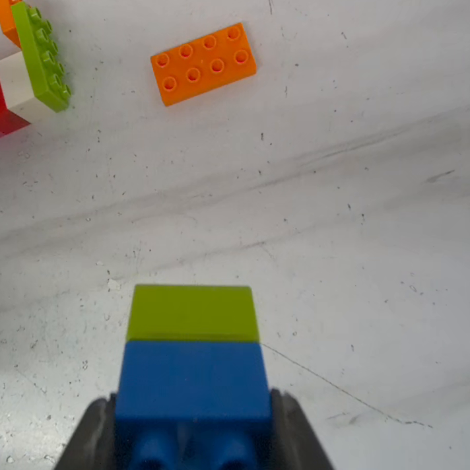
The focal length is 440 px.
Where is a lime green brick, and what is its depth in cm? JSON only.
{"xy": [208, 313], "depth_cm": 10.8}
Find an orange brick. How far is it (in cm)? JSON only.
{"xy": [200, 66], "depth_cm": 28.7}
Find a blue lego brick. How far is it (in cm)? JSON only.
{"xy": [191, 404], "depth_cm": 8.6}
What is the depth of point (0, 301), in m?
0.289
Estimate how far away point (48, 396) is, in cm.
27.3
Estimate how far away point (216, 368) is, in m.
0.094
